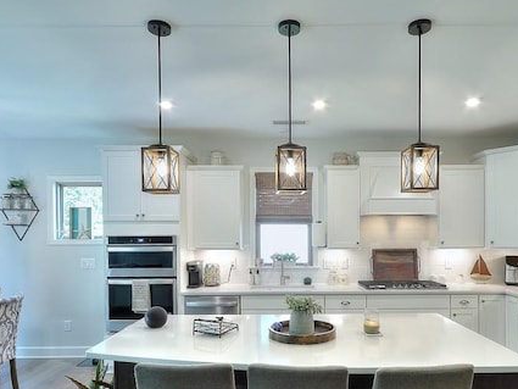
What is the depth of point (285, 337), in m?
2.220
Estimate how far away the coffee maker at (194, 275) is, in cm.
444.1
